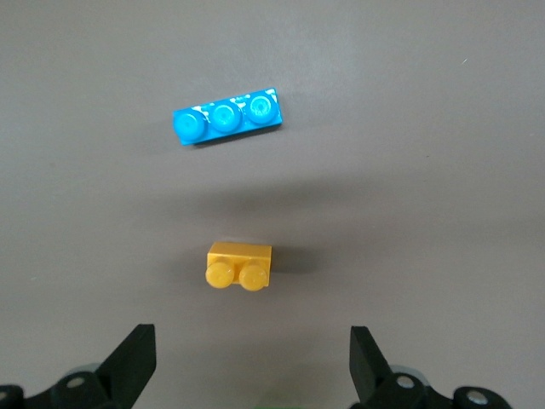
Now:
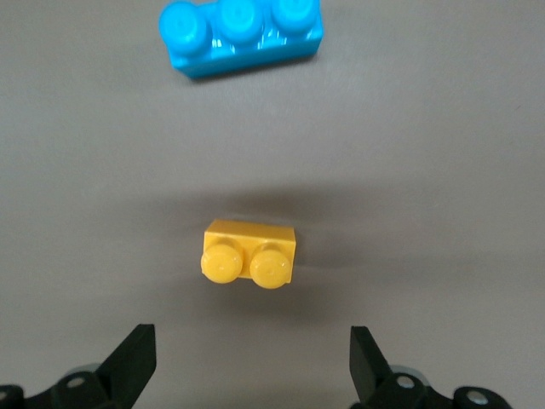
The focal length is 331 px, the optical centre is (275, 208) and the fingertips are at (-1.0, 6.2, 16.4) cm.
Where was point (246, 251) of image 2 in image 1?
[236, 265]
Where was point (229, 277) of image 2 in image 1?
[225, 284]
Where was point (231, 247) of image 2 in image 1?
[226, 264]
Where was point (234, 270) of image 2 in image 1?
[228, 279]
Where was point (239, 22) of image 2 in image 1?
[225, 121]
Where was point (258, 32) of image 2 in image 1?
[238, 125]
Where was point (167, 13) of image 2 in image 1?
[177, 118]
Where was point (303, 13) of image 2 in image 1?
[266, 113]
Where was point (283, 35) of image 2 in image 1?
[256, 124]
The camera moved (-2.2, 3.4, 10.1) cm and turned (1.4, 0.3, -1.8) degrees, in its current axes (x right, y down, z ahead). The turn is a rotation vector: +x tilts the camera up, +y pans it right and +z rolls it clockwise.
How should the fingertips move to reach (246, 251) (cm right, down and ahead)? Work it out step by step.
Match in image 1: (236, 265)
Lens distortion: small
Corrected for the turn = (236, 265) rotated by (-1.4, -0.3, 1.8) degrees = (232, 272)
Parallax in y = 272 - 251 = 21 px
Pixels from centre = 272 - 208 = 64 px
Depth = (focal length * move down - pixels from centre * move ahead) / parallax = (331 * 3.4 - 64 * 10.1) / 21 = (1125.4 - 646.4) / 21 = 479 / 21 = 22.8 cm
Right of the camera = (x - centre x) * depth / focal length = (246 - 275) * 22.8 / 331 = -2.0 cm
Down from the camera = (y - centre y) * depth / focal length = (251 - 208) * 22.8 / 331 = 3.0 cm
Offset = (right, down, depth) - fingertips = (-2.0, 3.0, 22.8) - (-1.0, 6.2, 16.4) = (-1.0, -3.2, 6.4) cm
Between the fingers? no
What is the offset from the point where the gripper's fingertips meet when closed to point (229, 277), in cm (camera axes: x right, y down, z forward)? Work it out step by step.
Match in image 1: (225, 284)
Lens distortion: small
Corrected for the turn = (225, 284) rotated by (-1.4, -0.3, 1.8) degrees = (220, 291)
Parallax in y = 291 - 277 = 14 px
Pixels from centre = 291 - 208 = 83 px
Depth = (focal length * move down - pixels from centre * move ahead) / parallax = (331 * 3.4 - 83 * 10.1) / 14 = (1125.4 - 838.3) / 14 = 287.1 / 14 = 20.5 cm
Right of the camera = (x - centre x) * depth / focal length = (229 - 275) * 20.5 / 331 = -2.8 cm
Down from the camera = (y - centre y) * depth / focal length = (277 - 208) * 20.5 / 331 = 4.3 cm
Offset = (right, down, depth) - fingertips = (-2.8, 4.3, 20.5) - (-1.0, 6.2, 16.4) = (-1.8, -1.9, 4.1) cm
Between the fingers? no
